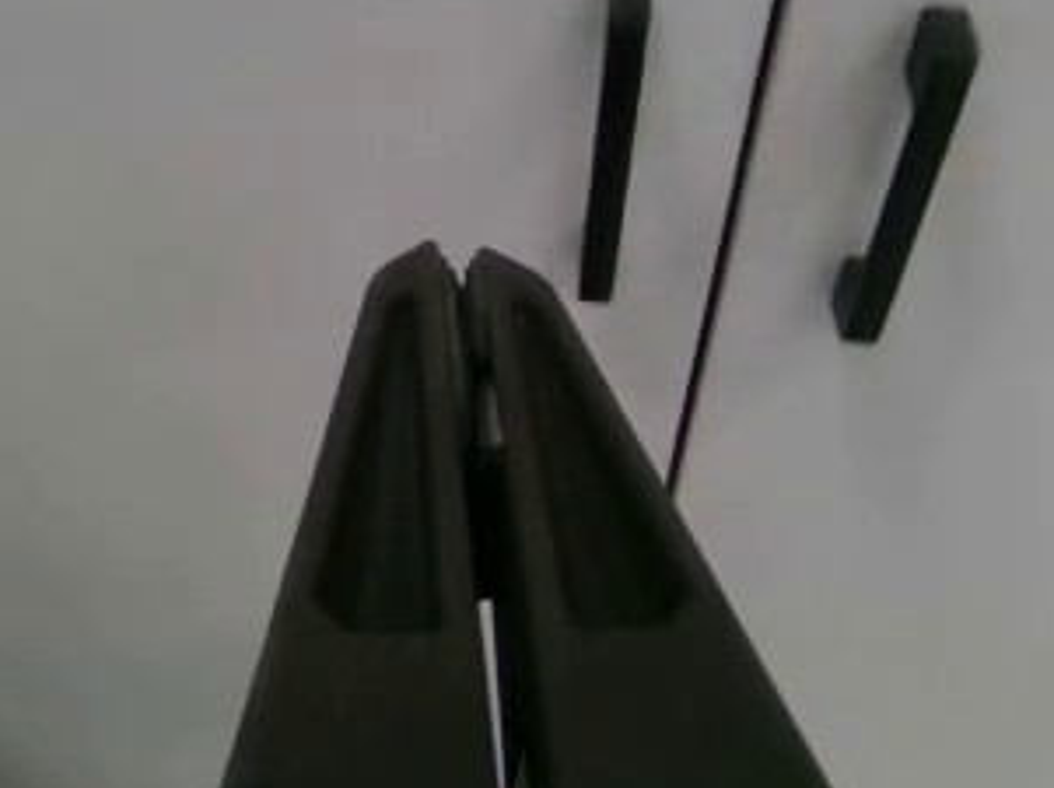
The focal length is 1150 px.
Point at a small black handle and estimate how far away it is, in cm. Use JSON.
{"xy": [940, 50], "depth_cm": 26.1}
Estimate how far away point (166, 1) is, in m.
0.316
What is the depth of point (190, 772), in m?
0.610
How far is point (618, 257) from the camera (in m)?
0.338
